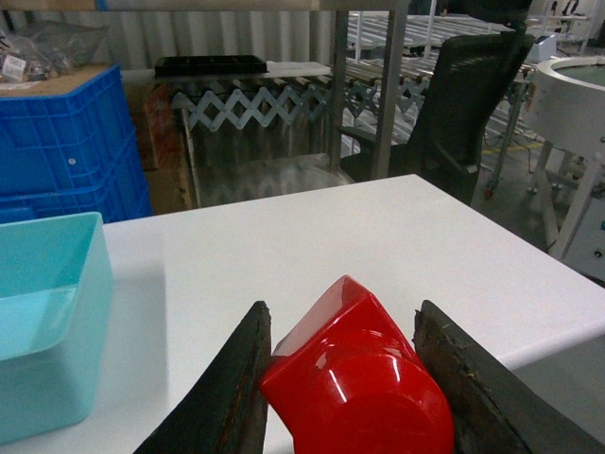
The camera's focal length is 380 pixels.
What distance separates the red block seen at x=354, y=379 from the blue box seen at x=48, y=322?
511mm
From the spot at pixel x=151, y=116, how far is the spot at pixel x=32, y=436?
936mm
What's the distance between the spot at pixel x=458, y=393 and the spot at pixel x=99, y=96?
868mm
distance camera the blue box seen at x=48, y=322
459mm
